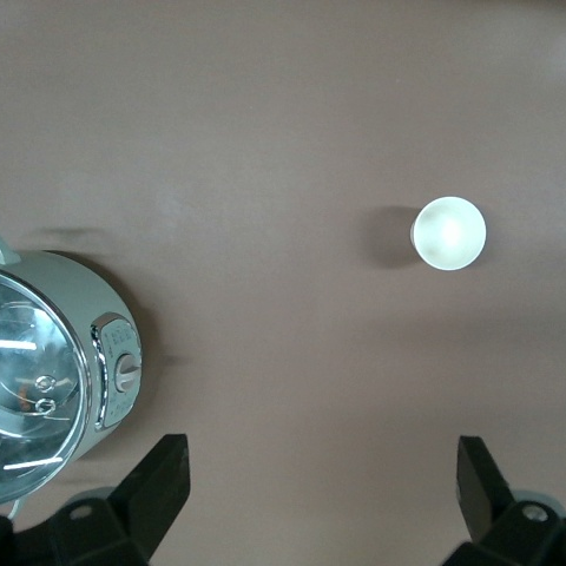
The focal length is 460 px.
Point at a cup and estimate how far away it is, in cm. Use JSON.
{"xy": [448, 230], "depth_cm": 51.4}
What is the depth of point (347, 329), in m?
0.57
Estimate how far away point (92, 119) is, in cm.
53.3
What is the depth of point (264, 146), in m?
0.54
